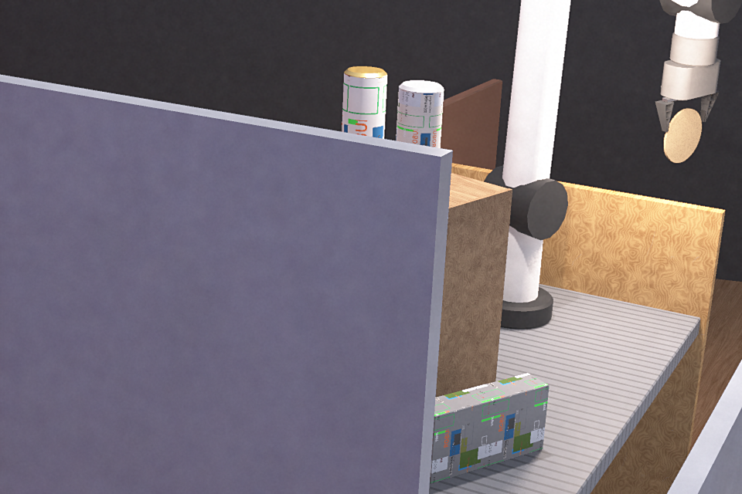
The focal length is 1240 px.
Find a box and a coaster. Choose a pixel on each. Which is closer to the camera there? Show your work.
Box: at (488, 425), depth ≈ 143.8 cm
Coaster: at (682, 135), depth ≈ 208.8 cm
Depths: 143.8 < 208.8
Closer: box
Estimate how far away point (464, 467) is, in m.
1.44
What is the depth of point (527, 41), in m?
1.75
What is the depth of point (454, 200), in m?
1.48
